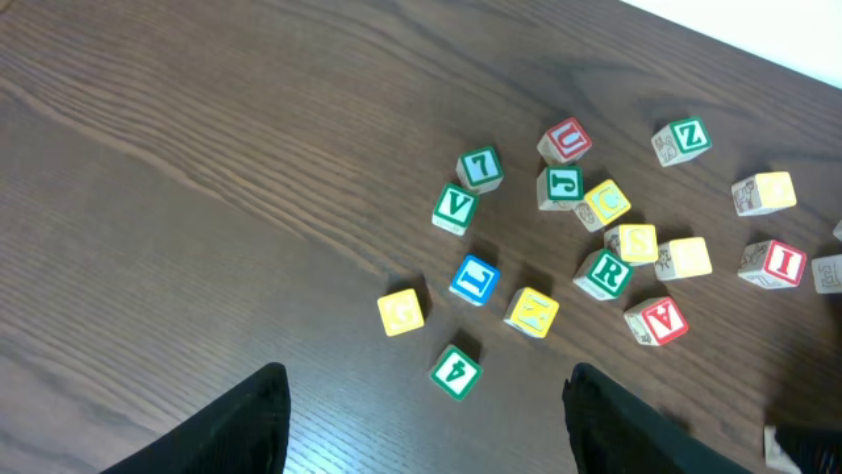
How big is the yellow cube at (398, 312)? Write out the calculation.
Physical span ≈ 3.0 cm
Opposite edges: (381, 318), (419, 306)
Span in the image = √((419 − 381)² + (318 − 306)²) = 40 px
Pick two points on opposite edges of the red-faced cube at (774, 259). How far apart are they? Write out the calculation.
Physical span ≈ 4.1 cm
Opposite edges: (764, 288), (781, 242)
Span in the image = √((781 − 764)² + (288 − 242)²) = 49 px
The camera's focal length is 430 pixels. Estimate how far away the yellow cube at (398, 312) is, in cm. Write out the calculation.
Distance from the camera = focal length × physical span ÷ span in the image = 430 × 3.0 ÷ 40 = 32.2 cm
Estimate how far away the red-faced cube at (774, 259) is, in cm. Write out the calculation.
Distance from the camera = focal length × physical span ÷ span in the image = 430 × 4.1 ÷ 49 = 36.0 cm
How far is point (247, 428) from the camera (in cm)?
7.5
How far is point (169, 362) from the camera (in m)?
0.349
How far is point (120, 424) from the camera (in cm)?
33.9
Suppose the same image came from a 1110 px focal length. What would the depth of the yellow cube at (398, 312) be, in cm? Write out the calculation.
Distance from the camera = focal length × physical span ÷ span in the image = 1110 × 3.0 ÷ 40 = 83.2 cm
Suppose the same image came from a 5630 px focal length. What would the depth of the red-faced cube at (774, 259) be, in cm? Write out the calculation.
Distance from the camera = focal length × physical span ÷ span in the image = 5630 × 4.1 ÷ 49 = 471.1 cm
